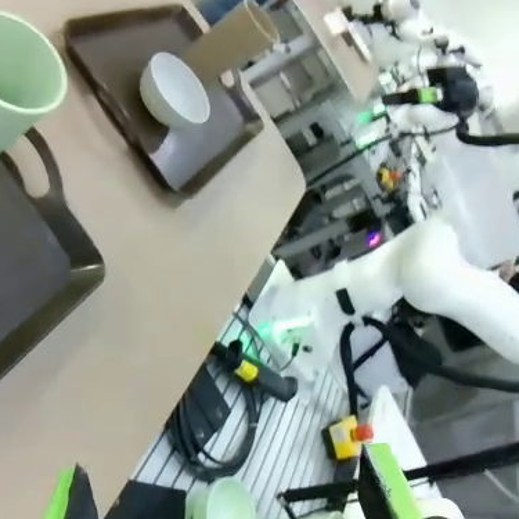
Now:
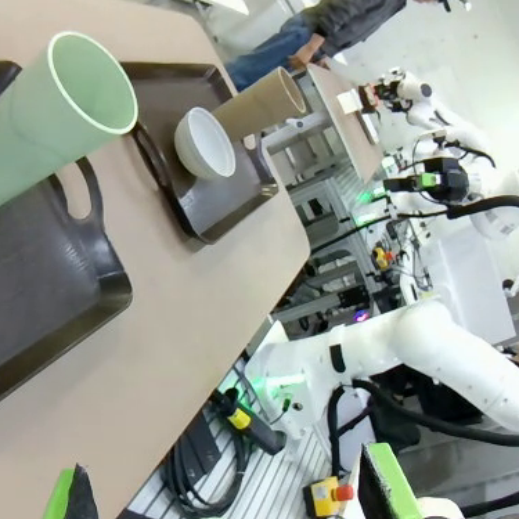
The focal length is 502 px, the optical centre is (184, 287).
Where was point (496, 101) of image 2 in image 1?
[488, 10]
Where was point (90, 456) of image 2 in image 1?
[80, 439]
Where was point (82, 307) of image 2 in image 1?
[55, 288]
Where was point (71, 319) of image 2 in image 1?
[43, 302]
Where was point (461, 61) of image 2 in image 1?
out of view
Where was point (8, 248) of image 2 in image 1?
out of view
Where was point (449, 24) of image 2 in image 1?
out of view
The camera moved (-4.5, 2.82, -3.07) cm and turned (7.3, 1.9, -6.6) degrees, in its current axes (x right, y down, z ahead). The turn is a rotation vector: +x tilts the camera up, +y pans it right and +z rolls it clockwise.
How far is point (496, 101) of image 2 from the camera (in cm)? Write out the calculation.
Same point in image 1: (488, 10)
Lens distortion: too large to triangulate
Depth by eye ≈ 326.4 cm
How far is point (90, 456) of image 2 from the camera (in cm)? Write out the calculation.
Same point in image 1: (80, 439)
Lens distortion: too large to triangulate
Depth by eye ≈ 49.1 cm
